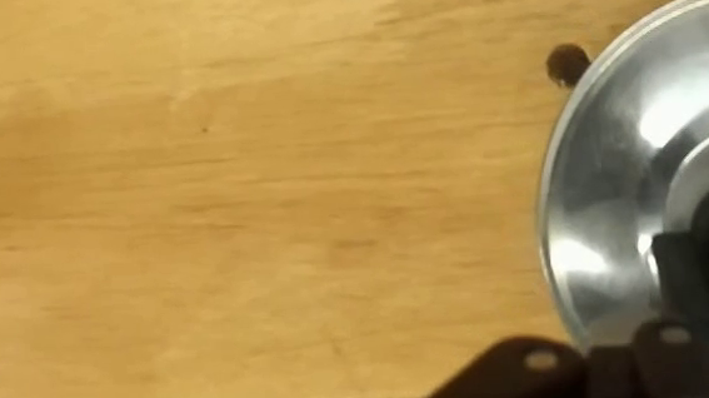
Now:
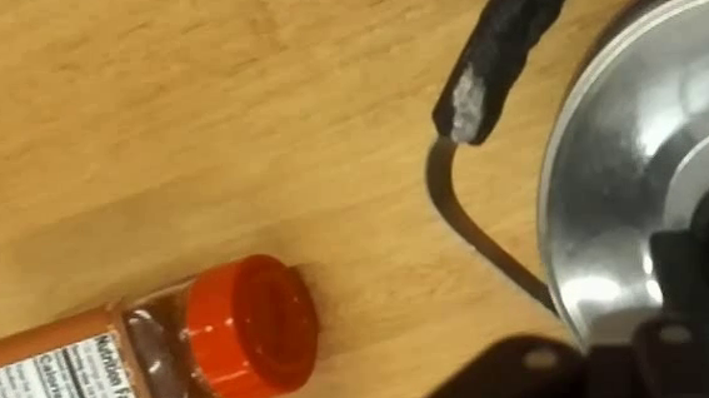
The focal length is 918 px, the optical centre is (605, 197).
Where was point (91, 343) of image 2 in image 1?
out of view
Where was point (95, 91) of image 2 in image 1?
out of view
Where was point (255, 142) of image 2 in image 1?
out of view
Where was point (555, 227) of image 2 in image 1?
moved
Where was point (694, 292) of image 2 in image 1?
on the gripper
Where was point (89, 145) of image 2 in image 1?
out of view
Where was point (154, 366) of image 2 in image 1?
out of view
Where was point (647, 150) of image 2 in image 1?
moved
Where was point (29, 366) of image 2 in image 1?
out of view
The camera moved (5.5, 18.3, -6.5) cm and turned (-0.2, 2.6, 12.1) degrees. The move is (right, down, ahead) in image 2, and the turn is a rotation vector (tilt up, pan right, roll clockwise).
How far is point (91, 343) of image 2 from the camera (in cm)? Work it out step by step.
Same point in image 1: out of view, so can't triangulate
Estimated depth ≈ 26.5 cm
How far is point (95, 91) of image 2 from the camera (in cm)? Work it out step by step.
Same point in image 1: out of view, so can't triangulate
Estimated depth ≈ 30.3 cm
